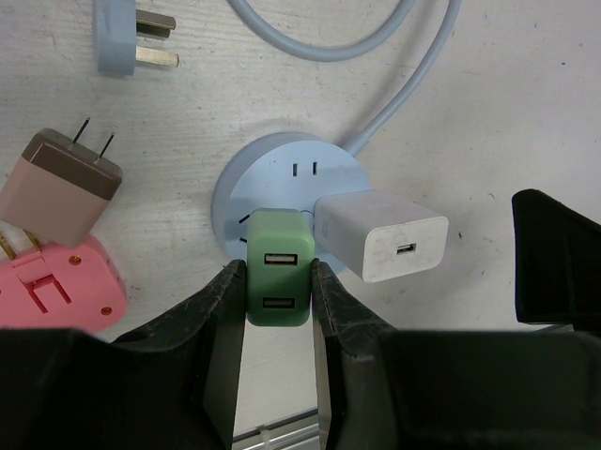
depth order point (63,349) vs point (169,226) - farther:
Point (169,226).
depth to point (142,292):
23.3 cm.
point (92,119) camera distance:
18.9 cm.
viewer distance to point (196,101):
20.6 cm.
point (92,119) to point (142,292) straight line:
10.6 cm.
